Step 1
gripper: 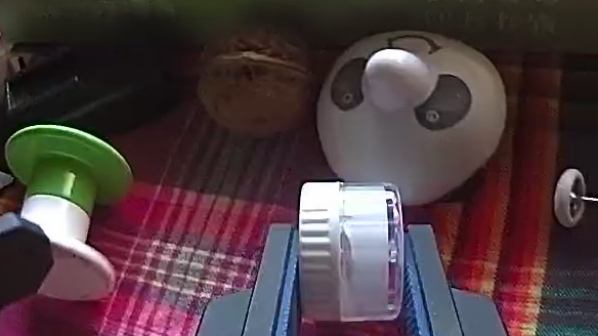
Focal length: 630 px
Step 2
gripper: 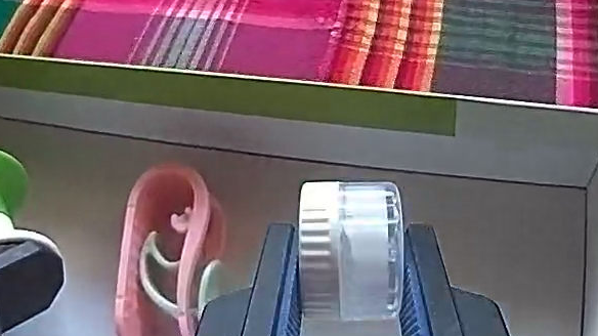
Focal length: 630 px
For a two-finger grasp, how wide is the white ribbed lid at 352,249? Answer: 18 mm.
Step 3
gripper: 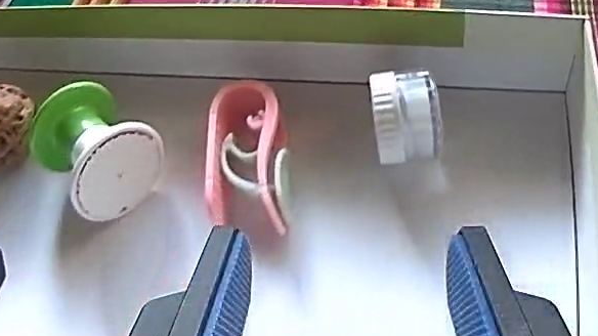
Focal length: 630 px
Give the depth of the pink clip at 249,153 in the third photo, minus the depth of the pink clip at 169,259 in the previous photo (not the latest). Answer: 43 mm.
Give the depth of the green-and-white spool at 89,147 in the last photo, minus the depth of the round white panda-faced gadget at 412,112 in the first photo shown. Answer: 33 mm.
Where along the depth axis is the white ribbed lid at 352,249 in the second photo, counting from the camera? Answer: 107 mm.
